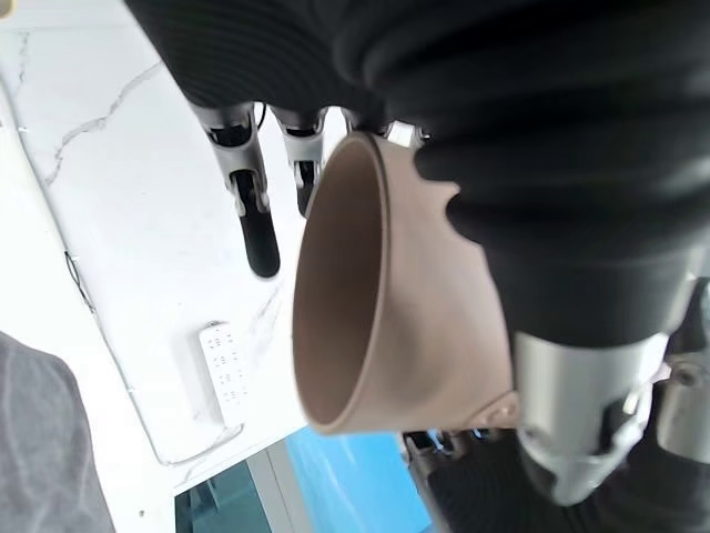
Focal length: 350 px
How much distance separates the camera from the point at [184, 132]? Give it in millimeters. Approx. 652 mm.
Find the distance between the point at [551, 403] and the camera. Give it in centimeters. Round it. Approx. 7 cm.
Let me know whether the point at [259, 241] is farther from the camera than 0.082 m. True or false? True.
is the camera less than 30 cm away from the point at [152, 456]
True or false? False.
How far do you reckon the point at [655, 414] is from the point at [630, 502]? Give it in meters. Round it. Approx. 0.03 m.
